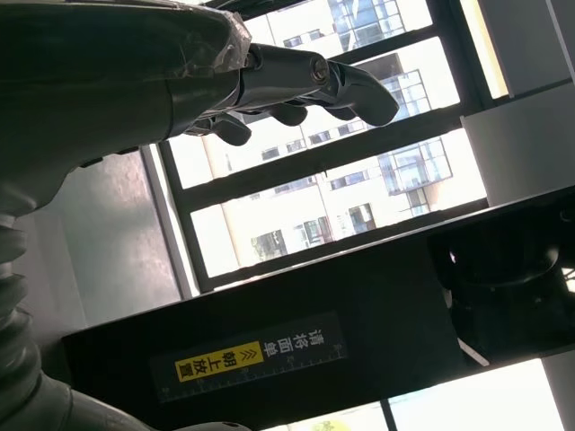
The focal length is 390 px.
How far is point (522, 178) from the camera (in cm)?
158.5
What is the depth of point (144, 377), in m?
0.36
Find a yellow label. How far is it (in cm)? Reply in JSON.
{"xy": [240, 356], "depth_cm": 35.5}
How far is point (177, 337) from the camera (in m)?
0.36
